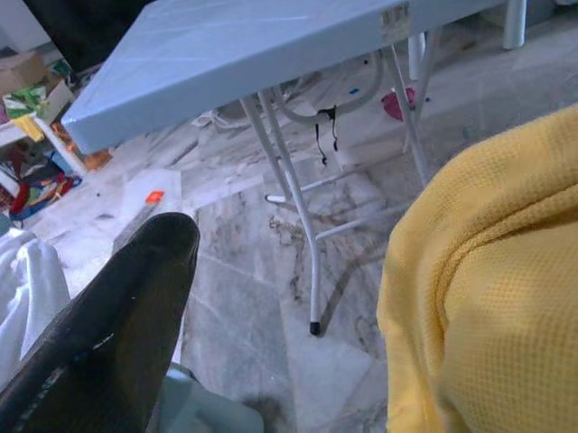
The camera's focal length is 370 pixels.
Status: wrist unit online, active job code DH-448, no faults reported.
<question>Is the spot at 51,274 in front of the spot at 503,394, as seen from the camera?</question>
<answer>no</answer>
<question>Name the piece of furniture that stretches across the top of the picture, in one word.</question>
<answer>Table</answer>
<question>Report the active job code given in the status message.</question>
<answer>The active job code is DH-448.</answer>
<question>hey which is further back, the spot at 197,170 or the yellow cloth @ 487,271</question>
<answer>the spot at 197,170</answer>
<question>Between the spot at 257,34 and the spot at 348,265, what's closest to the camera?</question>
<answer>the spot at 257,34</answer>
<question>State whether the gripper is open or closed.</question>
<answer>The gripper appears to be open.</answer>
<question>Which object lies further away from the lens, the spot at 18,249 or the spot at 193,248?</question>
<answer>the spot at 18,249</answer>
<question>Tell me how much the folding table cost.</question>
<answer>I can't tell what the table cost from a photo.</answer>
